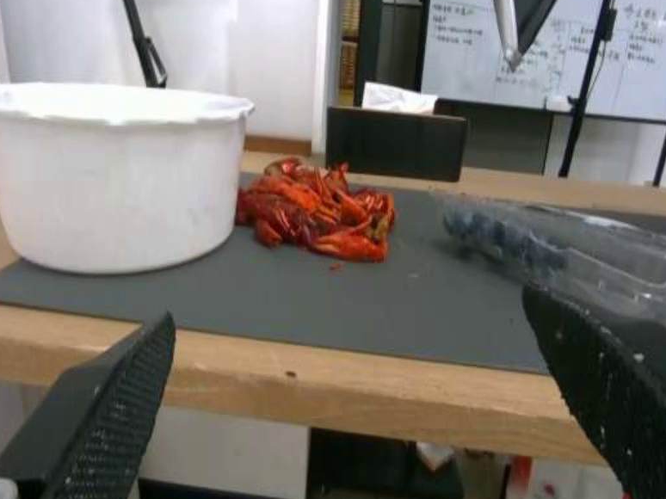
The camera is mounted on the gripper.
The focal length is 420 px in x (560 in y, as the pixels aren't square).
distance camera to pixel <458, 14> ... 2.33 m
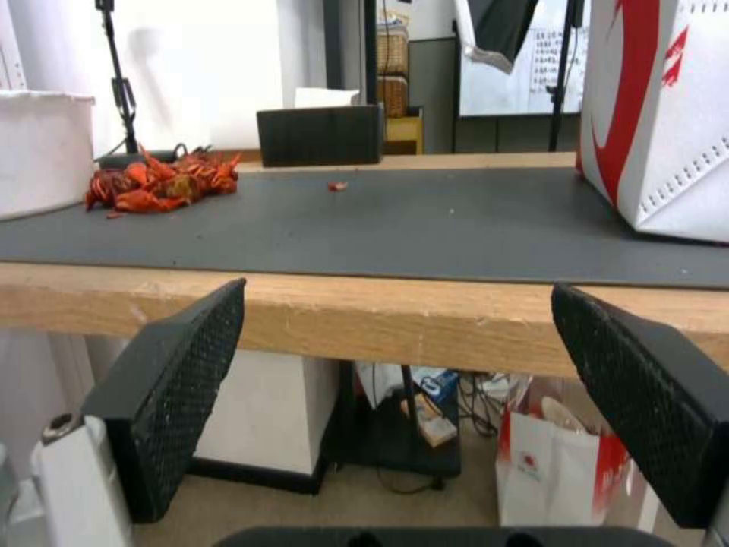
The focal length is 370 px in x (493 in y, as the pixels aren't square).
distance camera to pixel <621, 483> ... 0.86 m
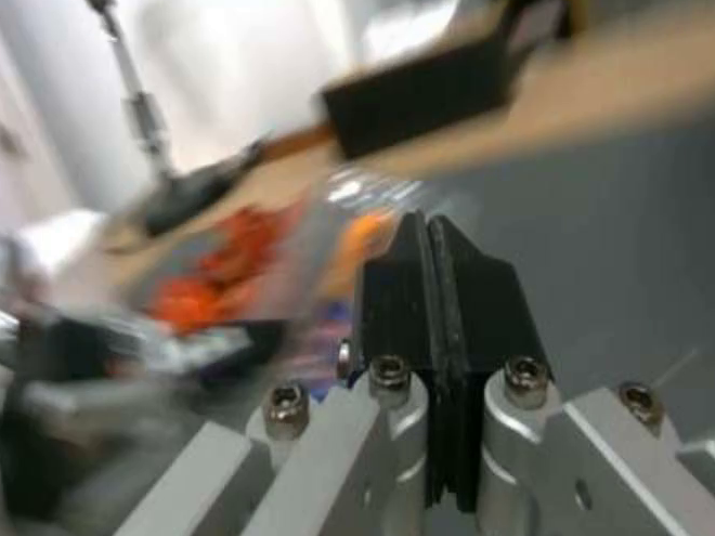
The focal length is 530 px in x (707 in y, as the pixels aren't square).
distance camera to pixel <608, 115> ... 0.52 m
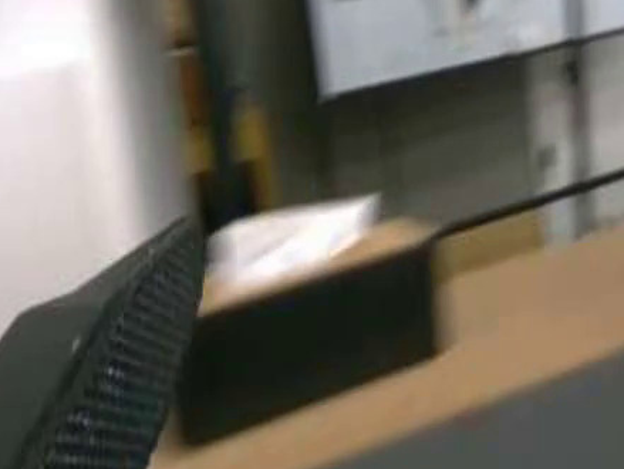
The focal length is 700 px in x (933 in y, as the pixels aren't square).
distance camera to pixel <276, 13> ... 2.52 m
